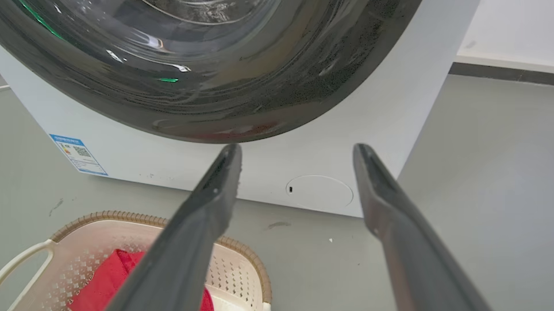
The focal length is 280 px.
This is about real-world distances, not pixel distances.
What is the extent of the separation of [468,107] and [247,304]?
0.705m

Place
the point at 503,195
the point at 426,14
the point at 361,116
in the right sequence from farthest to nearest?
the point at 503,195
the point at 361,116
the point at 426,14

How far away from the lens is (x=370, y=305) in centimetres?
44.3

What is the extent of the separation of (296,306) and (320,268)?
71 millimetres

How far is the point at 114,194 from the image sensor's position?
0.612 meters

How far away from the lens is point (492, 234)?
49.6 centimetres

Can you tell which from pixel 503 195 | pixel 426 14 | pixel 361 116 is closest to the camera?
pixel 426 14

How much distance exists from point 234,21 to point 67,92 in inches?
9.69

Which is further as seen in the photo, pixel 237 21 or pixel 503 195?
pixel 503 195

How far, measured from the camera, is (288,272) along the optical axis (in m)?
0.483

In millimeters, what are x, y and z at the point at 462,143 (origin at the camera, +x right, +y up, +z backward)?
(432, 27, -636)

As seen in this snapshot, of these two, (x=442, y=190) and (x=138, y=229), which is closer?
(x=138, y=229)

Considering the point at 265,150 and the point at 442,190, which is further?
the point at 442,190

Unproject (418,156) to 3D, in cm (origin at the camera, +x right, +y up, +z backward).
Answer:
(31.1, -0.3, -61.2)

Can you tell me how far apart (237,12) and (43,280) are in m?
0.419

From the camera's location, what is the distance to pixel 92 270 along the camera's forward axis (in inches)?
17.09

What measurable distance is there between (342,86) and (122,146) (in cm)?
41.6

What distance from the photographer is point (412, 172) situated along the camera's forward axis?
1.936 ft

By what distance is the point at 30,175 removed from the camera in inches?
25.85

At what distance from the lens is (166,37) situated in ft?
1.112

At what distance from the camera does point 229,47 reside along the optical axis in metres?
0.305

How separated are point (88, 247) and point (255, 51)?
0.368 m

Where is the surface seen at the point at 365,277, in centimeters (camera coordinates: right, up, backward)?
(14.5, -20.1, -47.1)
